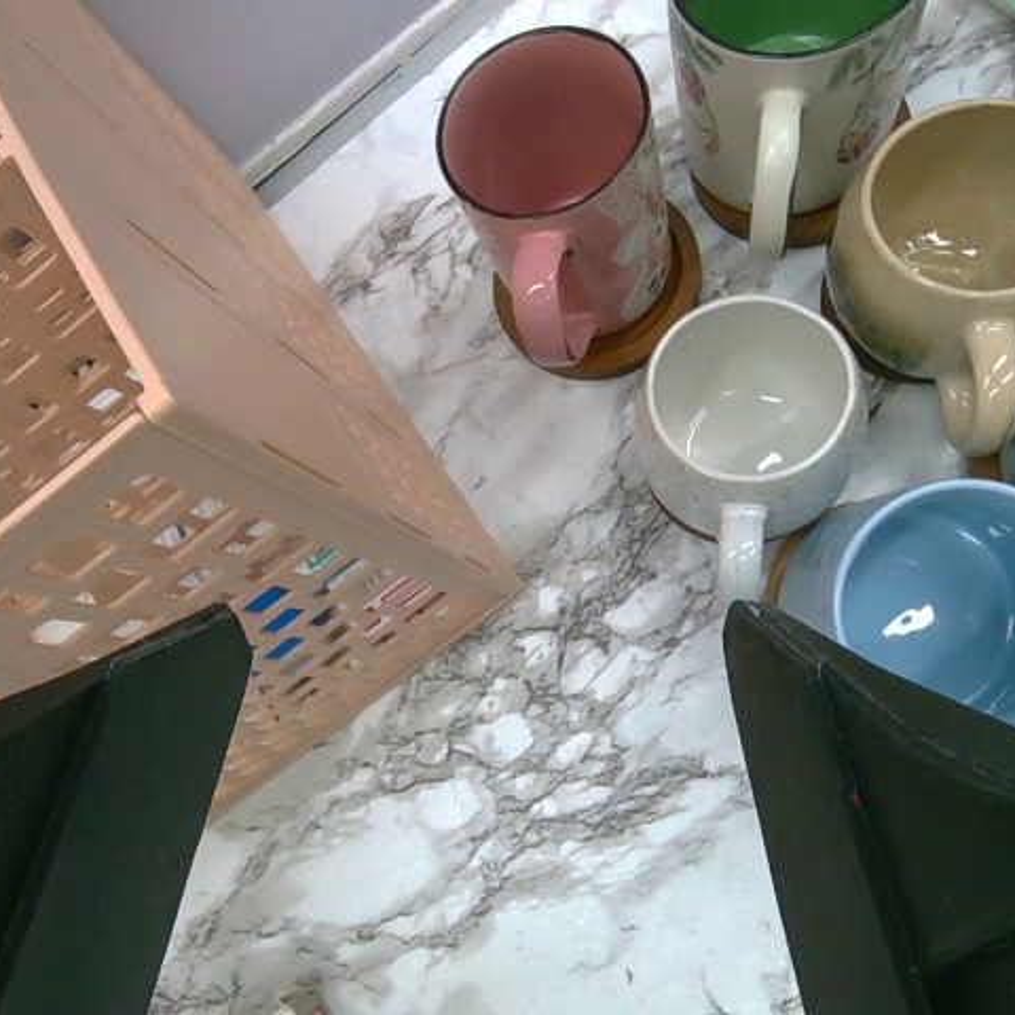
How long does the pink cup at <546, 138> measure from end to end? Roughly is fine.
Approximately 5 in.
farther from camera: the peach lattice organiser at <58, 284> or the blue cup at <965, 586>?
The blue cup.
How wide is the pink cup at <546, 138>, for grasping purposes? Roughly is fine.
Approximately 3 in.
